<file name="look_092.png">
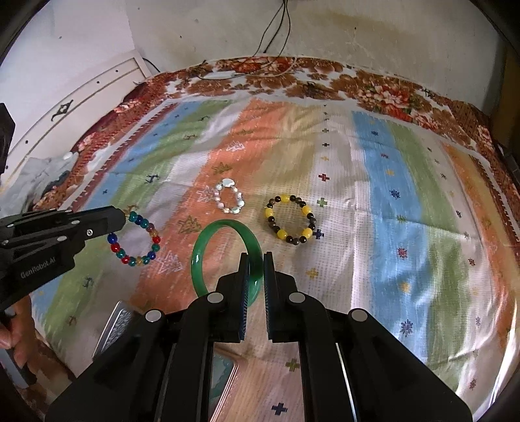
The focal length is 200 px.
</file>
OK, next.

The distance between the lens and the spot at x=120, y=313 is 15.5 cm.
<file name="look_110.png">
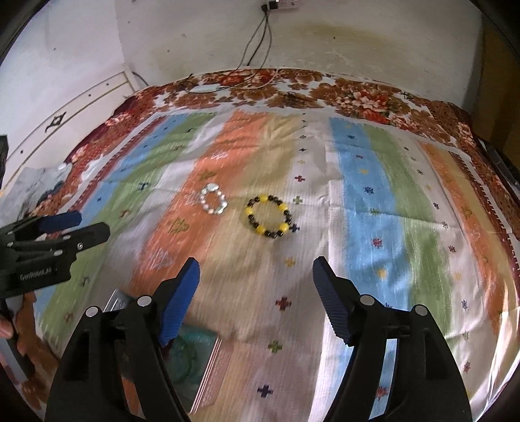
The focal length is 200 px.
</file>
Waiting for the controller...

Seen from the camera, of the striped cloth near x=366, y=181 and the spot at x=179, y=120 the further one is the spot at x=179, y=120.
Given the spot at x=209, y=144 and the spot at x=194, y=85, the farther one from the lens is the spot at x=194, y=85.
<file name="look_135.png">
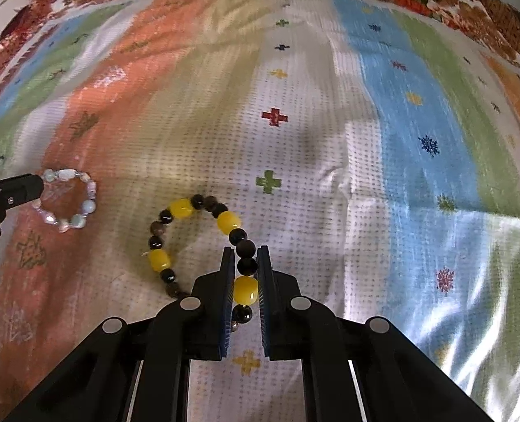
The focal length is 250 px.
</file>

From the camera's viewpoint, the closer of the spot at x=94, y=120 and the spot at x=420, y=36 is the spot at x=94, y=120.
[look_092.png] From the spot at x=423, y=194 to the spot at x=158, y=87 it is 111.1 cm.
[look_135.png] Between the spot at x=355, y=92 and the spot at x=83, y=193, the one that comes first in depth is the spot at x=83, y=193.
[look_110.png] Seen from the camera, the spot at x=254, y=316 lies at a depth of 22.0 cm.
